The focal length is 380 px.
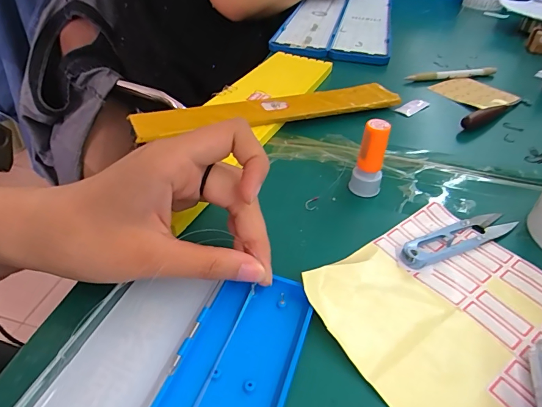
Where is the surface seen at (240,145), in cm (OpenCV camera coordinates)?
(-1.6, -3.1, 20.4)

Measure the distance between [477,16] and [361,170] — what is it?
2.537 feet

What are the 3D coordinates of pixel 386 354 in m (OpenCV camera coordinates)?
(0.060, 0.079, 0.201)

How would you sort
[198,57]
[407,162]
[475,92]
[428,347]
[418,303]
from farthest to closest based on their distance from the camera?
1. [198,57]
2. [475,92]
3. [407,162]
4. [418,303]
5. [428,347]

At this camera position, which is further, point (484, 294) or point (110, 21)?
point (110, 21)

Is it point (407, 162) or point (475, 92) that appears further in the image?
point (475, 92)

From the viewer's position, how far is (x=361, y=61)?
1.888 ft

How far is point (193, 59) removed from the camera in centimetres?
77.0

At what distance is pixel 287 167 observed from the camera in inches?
13.38

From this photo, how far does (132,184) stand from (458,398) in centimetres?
19.1

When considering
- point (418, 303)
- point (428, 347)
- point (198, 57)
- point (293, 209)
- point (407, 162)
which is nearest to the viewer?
point (428, 347)

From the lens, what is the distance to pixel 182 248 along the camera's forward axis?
0.207 m

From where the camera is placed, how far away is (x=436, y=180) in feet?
1.085

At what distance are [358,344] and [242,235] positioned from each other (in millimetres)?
87

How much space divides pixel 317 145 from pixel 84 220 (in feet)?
0.750

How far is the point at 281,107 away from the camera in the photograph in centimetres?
39.8

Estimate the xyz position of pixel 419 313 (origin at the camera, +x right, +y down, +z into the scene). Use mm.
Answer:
(86, 63, 222)

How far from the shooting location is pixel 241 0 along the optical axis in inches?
27.71

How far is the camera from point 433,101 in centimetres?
47.0

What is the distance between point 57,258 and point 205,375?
0.097m

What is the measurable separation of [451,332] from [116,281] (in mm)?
188

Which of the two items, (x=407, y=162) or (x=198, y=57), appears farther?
(x=198, y=57)

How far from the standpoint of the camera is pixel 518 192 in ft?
1.044
